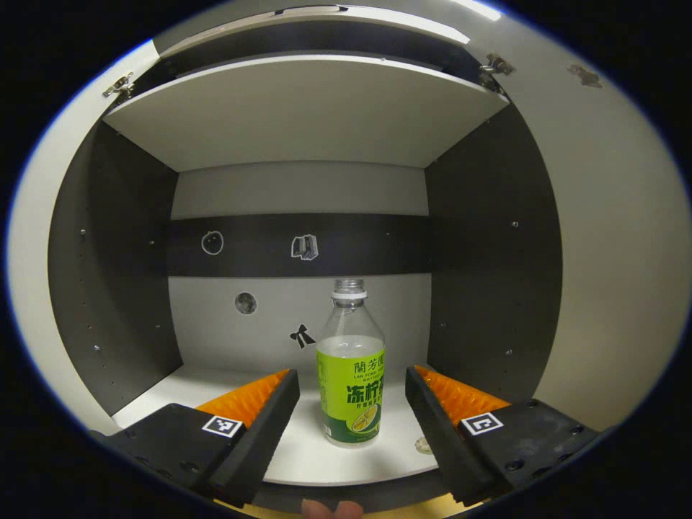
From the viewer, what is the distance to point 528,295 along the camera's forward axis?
175mm

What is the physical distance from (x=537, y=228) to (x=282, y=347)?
1.338ft

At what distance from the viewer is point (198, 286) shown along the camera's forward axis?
343 millimetres

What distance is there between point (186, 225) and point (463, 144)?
489 millimetres

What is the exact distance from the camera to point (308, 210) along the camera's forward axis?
375 millimetres

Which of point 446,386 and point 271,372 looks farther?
point 271,372

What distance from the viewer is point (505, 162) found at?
197 millimetres

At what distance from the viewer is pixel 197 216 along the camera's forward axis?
0.347m

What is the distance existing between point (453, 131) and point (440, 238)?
0.203 metres

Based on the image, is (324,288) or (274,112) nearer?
(274,112)

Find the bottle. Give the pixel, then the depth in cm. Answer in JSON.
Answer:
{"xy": [351, 364], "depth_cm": 16.7}

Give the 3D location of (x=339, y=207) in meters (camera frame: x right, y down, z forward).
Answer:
(-0.011, -0.101, 0.383)

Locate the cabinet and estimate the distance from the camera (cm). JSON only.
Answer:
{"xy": [488, 238], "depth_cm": 24.6}

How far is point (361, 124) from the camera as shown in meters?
0.271

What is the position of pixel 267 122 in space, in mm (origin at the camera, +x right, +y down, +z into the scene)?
(-109, -214, 250)

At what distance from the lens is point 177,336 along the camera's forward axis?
33.3 centimetres

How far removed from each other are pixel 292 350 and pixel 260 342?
0.057 metres

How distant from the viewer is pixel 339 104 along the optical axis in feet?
0.737

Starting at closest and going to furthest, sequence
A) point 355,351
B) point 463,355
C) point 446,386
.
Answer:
1. point 446,386
2. point 355,351
3. point 463,355
